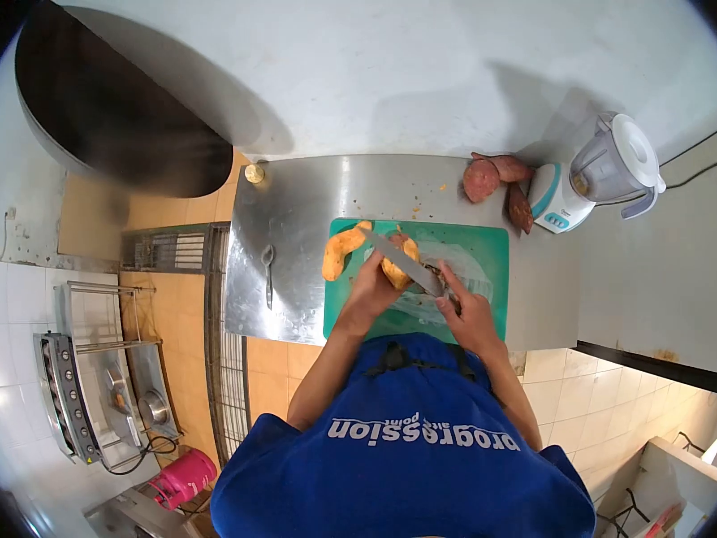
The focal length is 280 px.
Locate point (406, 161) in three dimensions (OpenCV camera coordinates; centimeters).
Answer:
(29.4, -66.5, 159.1)

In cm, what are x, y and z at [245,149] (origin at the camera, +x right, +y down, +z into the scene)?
(-31.6, -33.1, 66.7)

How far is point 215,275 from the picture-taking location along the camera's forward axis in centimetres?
163.9

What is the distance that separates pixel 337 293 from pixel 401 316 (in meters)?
0.169

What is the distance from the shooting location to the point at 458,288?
0.437 meters

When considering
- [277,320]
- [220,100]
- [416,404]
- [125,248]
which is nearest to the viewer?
[416,404]

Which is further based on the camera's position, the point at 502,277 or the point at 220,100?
the point at 502,277

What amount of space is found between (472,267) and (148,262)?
2.565 m

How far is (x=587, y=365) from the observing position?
4.200 feet

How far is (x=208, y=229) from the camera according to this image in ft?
5.455

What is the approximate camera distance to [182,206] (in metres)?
1.744

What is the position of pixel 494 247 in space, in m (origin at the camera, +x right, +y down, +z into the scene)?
(0.333, -0.054, 0.615)

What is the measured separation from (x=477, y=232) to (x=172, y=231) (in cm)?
218.1

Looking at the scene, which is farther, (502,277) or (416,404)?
(502,277)

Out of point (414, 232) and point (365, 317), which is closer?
point (365, 317)

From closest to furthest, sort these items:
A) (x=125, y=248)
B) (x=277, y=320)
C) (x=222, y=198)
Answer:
(x=277, y=320), (x=222, y=198), (x=125, y=248)

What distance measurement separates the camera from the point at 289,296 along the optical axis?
0.702 metres

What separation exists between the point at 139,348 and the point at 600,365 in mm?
3399

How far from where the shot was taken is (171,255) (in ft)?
6.240

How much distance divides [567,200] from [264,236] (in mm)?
772

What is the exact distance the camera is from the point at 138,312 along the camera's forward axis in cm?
154.7

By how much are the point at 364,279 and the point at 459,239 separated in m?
0.309

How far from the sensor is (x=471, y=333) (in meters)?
0.422
